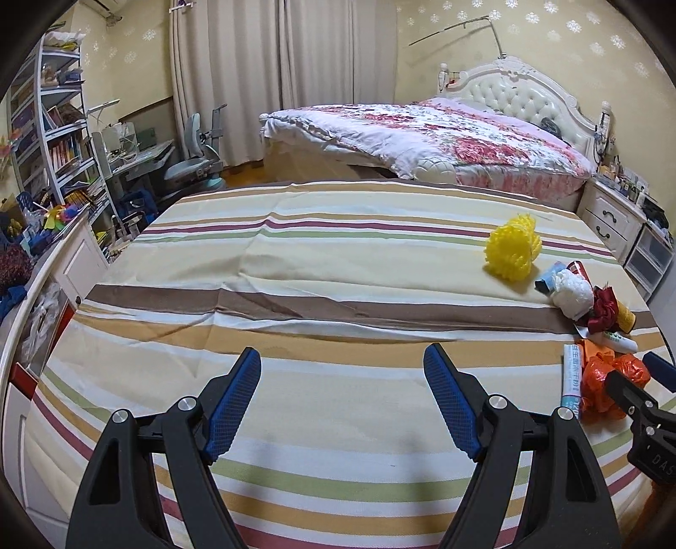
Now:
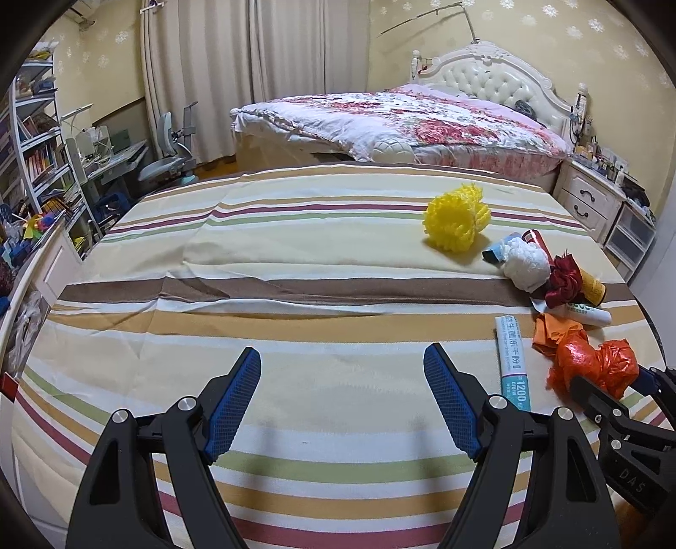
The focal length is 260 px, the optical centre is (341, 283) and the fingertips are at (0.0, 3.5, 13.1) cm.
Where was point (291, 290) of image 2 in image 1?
[367, 313]
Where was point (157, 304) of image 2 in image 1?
[213, 319]
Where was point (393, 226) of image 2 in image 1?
[453, 251]
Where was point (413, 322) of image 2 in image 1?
[480, 348]
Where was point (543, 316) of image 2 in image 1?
[583, 341]
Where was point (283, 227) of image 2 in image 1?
[347, 245]
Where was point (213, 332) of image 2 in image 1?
[286, 355]
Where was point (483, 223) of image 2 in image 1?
[536, 253]
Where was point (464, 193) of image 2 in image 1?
[522, 224]
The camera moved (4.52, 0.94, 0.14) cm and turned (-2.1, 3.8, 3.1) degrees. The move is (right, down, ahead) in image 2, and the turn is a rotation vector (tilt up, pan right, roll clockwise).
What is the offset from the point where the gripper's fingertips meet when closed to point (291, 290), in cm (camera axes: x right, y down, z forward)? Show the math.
In image 1: (367, 313)
Lens distortion: small
With the camera's turn undone = (367, 313) rotated by (2.1, -3.8, -3.1) degrees = (351, 302)
Shift in x = 351 − 291 = 60 px
Pixels from centre = 351 − 341 = 10 px
Depth = (focal length × move right − pixels from centre × move ahead) / shift = (260 × 4.52 − 10 × 0.14) / 60 = (1175.2 − 1.4) / 60 = 1173.8 / 60 = 19.6 cm
Right of the camera = (x − centre x) × depth / focal length = (291 − 341) × 19.6 / 260 = -3.8 cm
Down from the camera = (y − centre y) × depth / focal length = (290 − 283) × 19.6 / 260 = 0.5 cm
From the fingertips = (right, down, depth) − fingertips = (-3.8, 0.5, 19.6) − (0.0, 3.5, 13.1) = (-3.8, -3.0, 6.5) cm
Between the fingers? no
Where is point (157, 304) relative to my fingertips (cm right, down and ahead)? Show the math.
In image 1: (213, 319)
Lens distortion: too large to triangulate
Estimated depth ≈ 18.5 cm
Right of the camera ≈ -16.1 cm
Down from the camera ≈ 1.8 cm
From the fingertips = (right, down, depth) − fingertips = (-16.1, 1.8, 18.5) − (0.0, 3.5, 13.1) = (-16.1, -1.7, 5.4) cm
Between the fingers? no
